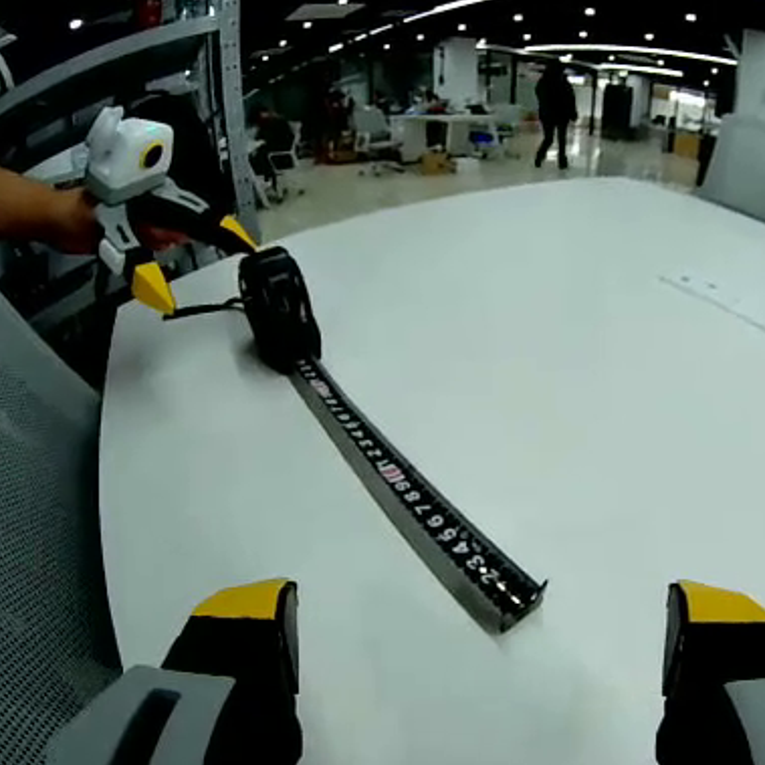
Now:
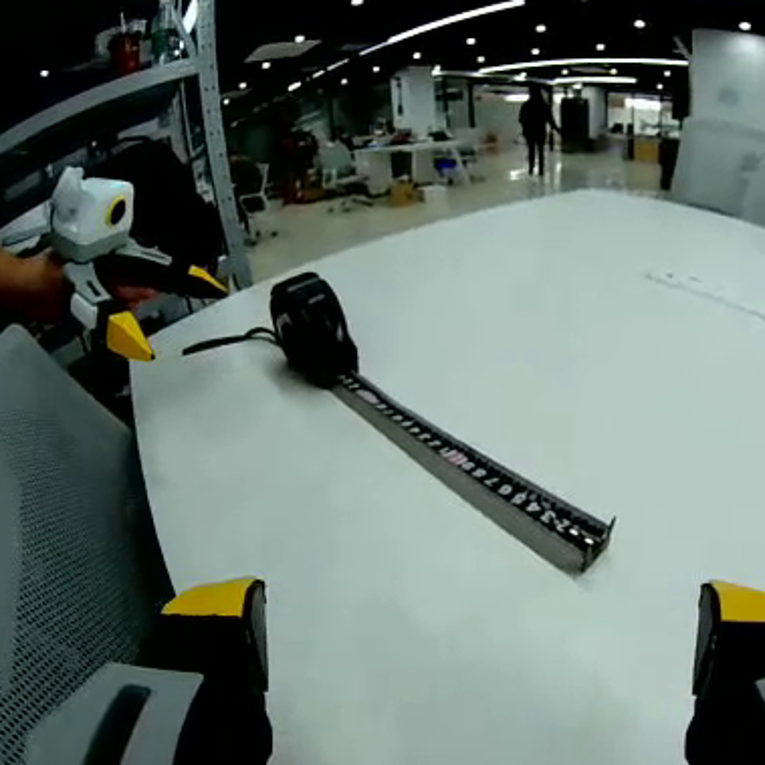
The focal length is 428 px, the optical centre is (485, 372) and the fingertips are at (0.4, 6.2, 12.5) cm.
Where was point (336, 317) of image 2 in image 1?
[297, 298]
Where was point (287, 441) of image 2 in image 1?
[238, 428]
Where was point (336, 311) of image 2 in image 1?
[298, 292]
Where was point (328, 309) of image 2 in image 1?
[288, 290]
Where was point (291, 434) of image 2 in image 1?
[242, 422]
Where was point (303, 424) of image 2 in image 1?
[255, 412]
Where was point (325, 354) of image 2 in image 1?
[286, 336]
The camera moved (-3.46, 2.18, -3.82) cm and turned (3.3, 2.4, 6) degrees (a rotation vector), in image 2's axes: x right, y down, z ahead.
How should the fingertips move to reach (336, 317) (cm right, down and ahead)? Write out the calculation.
Same point in image 1: (297, 298)
Lens distortion: too large to triangulate
Estimated depth: about 33.2 cm
Right of the camera: about -12.2 cm
Down from the camera: about -4.4 cm
From the fingertips = (right, down, depth) - fingertips = (-12.2, -4.4, 33.2) - (0.4, 6.2, 12.5) = (-12.6, -10.6, 20.7) cm
Between the fingers? no
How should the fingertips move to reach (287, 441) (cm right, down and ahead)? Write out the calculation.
Same point in image 1: (238, 428)
Lens distortion: too large to triangulate
Estimated depth: about 28.5 cm
Right of the camera: about -14.4 cm
Down from the camera: about 5.0 cm
From the fingertips = (right, down, depth) - fingertips = (-14.4, 5.0, 28.5) - (0.4, 6.2, 12.5) = (-14.8, -1.2, 16.0) cm
Between the fingers? no
